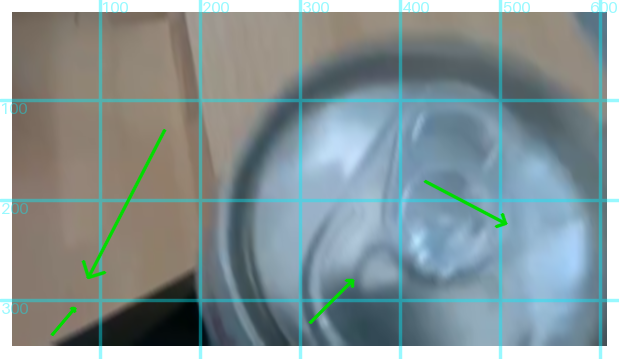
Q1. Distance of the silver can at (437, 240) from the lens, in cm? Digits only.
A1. 7.1

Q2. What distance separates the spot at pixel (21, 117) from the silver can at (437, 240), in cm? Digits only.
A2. 38.0

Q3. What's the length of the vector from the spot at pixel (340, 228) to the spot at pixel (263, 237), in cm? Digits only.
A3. 1.2

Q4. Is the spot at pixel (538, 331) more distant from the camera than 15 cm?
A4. no

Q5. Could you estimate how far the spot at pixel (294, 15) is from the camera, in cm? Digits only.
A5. 22.5

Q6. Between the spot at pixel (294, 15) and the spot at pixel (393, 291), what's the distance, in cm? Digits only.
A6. 18.4

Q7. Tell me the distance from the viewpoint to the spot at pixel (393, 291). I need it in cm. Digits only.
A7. 7.0

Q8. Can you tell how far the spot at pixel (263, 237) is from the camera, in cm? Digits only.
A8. 7.4

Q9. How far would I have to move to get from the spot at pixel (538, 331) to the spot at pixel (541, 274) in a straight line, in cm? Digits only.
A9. 0.9

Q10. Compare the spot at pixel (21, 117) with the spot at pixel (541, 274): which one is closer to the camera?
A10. spot at pixel (541, 274)

